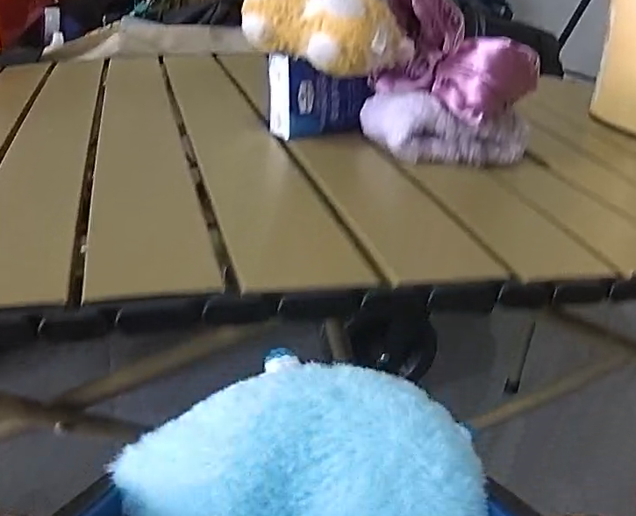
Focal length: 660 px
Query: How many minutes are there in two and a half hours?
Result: 150 minutes
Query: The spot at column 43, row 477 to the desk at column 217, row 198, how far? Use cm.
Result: 62.4 cm
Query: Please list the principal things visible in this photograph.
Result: The view includes a slatted table, a blue and white box, a yellow and white plush item, shiny pink fabric, a fluffy pale purple item and a fluffy light blue object.
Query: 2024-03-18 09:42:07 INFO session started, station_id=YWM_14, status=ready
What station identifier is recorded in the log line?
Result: The recorded station identifier is YWM_14.
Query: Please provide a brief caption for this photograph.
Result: Soft items on a slatted table
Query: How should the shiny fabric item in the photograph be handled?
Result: It should be grasped gently so that the smooth fabric does not slip or snag.
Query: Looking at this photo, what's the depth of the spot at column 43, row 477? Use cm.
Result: 76.8 cm
